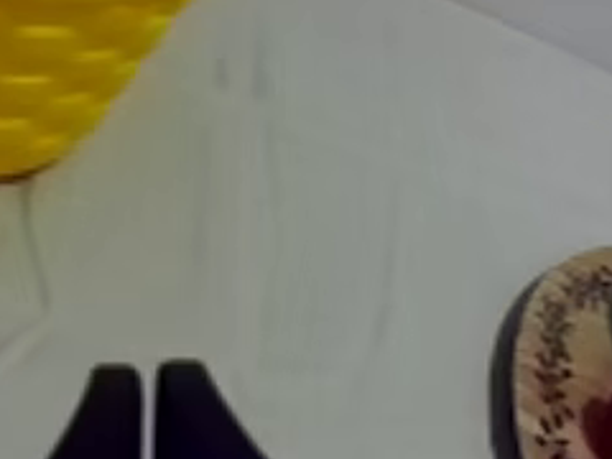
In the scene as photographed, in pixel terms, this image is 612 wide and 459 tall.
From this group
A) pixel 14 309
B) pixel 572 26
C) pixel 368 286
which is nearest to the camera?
pixel 14 309

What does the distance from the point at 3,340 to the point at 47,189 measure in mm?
90

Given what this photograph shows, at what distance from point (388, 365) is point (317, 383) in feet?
0.13

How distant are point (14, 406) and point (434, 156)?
1.028 feet

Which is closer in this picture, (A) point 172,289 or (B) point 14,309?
(B) point 14,309

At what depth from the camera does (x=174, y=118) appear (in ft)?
1.62

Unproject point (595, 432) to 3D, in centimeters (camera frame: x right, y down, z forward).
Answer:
(13.6, 9.2, 43.7)

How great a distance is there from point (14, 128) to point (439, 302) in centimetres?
21.8

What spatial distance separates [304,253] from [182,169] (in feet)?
0.23

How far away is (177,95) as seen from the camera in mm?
507

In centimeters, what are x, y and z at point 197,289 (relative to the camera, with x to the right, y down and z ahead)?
(-4.5, 2.5, 41.3)

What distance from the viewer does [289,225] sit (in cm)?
46.9

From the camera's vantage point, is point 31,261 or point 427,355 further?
point 427,355

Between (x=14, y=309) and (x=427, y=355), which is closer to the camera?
(x=14, y=309)

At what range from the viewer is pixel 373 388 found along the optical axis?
0.41 meters

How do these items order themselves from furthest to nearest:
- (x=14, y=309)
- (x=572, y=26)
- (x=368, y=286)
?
(x=572, y=26)
(x=368, y=286)
(x=14, y=309)

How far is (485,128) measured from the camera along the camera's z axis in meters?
0.62

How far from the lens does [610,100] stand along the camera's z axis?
0.74 metres

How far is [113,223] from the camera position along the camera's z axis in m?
0.42

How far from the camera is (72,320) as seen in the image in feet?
1.22

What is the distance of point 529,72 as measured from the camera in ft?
2.33

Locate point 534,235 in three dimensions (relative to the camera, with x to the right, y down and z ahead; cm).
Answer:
(13.0, 0.4, 55.1)

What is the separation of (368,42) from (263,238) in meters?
0.23
